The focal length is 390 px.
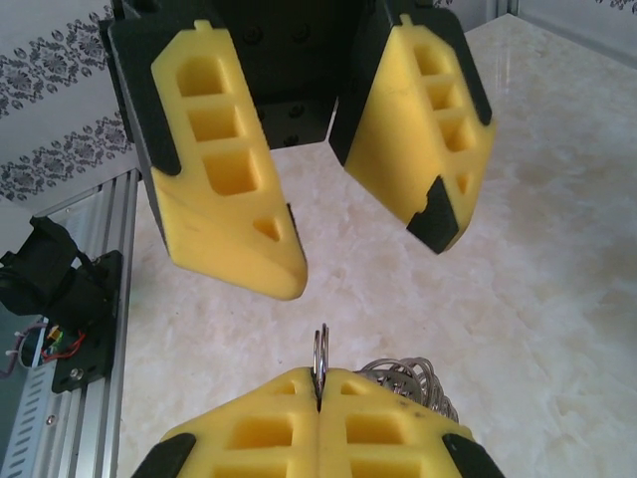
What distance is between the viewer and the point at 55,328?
502 mm

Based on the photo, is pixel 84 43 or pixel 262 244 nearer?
pixel 262 244

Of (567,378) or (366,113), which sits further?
(567,378)

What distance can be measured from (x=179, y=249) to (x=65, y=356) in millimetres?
468

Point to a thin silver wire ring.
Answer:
[320, 347]

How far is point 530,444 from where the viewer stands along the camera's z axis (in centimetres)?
27.7

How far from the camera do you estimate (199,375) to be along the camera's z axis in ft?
1.300

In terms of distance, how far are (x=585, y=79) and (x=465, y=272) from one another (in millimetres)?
337

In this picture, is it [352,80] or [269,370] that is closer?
[352,80]

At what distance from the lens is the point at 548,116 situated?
47.8cm

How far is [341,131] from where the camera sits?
0.153 m

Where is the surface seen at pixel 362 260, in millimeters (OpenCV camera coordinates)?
(48, 19, 427)

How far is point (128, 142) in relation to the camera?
2.232 ft

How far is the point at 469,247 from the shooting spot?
396mm

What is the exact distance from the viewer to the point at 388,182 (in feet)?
0.427

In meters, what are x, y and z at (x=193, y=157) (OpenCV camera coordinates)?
(-0.027, -0.018, 0.083)

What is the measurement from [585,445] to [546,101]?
0.409m

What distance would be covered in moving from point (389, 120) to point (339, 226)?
0.347 m
